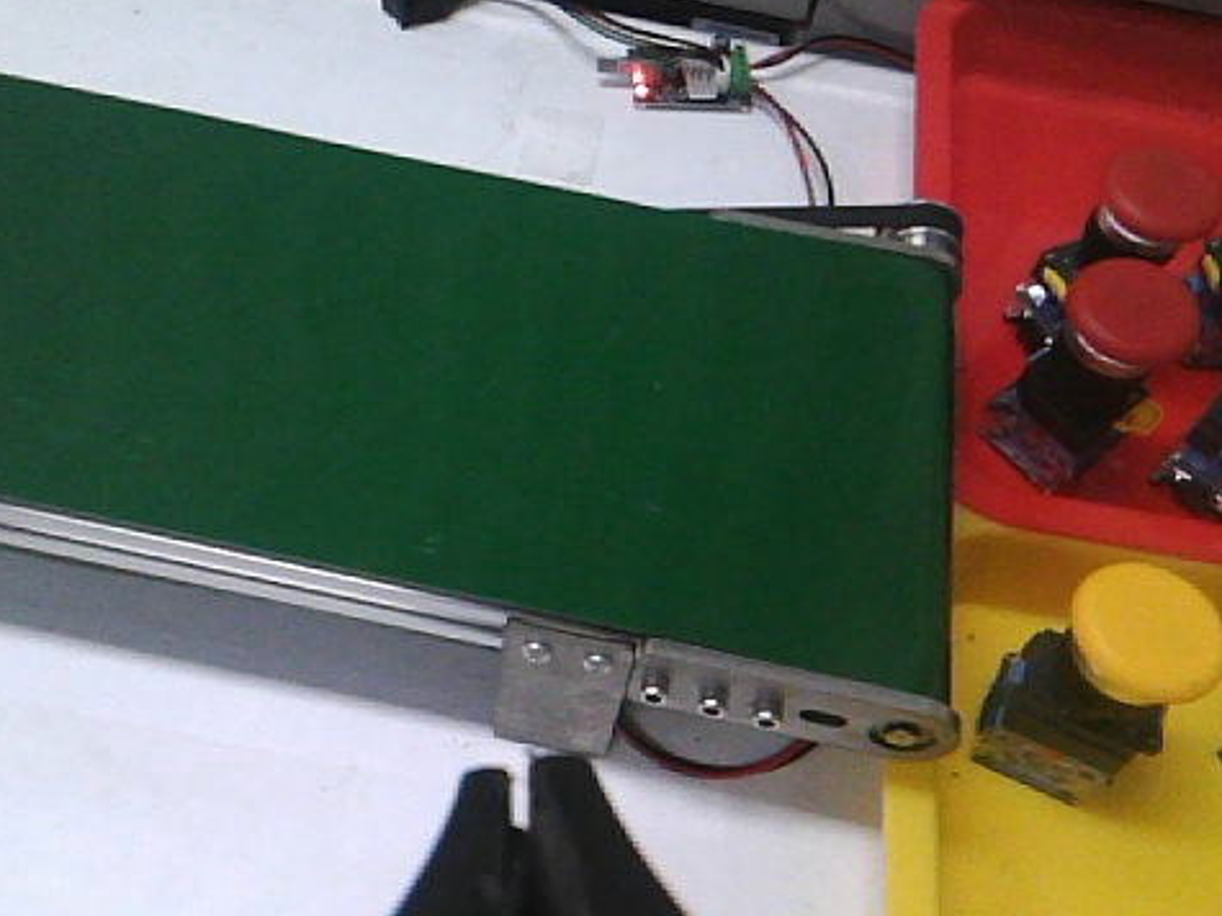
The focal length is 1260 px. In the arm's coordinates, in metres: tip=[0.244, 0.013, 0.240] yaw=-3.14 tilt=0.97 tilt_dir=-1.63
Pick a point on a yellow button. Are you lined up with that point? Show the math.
Yellow button: at (1148, 634)
Where the gripper would land if lowered straight down: below the image
Gap right in the image ≈ 0.162 m
Gap up in the image ≈ 0.113 m
Image right, in the arm's axes = (cos(yaw), sin(yaw)) = (cos(-3.14), sin(-3.14)) = (-1.000, -0.002)
Image up, in the arm's axes = (-sin(yaw), cos(yaw)) = (0.002, -1.000)
Move = gap right × image right + gap up × image up = 0.162 × (-1.000, -0.002) + 0.113 × (0.002, -1.000) = (-0.162, -0.113) m
Goal = tip + move = (0.244, 0.013) + (-0.162, -0.113) = (0.082, -0.100) m
Length of the move = √((-0.162)² + (-0.113)²) = 0.198 m
Lined up (within 0.02 m)? 0.198 ≥ 0.02, so no
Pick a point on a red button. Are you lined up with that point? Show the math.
Red button: at (1158, 196)
Where the gripper would land if lowered straight down: below the image
Gap right in the image ≈ 0.206 m
Gap up in the image ≈ 0.263 m
Image right, in the arm's axes = (cos(yaw), sin(yaw)) = (cos(-3.14), sin(-3.14)) = (-1.000, -0.002)
Image up, in the arm's axes = (-sin(yaw), cos(yaw)) = (0.002, -1.000)
Move = gap right × image right + gap up × image up = 0.206 × (-1.000, -0.002) + 0.263 × (0.002, -1.000) = (-0.205, -0.263) m
Goal = tip + move = (0.244, 0.013) + (-0.205, -0.263) = (0.039, -0.250) m
Length of the move = √((-0.205)² + (-0.263)²) = 0.333 m
Lined up (within 0.02 m)? 0.333 ≥ 0.02, so no
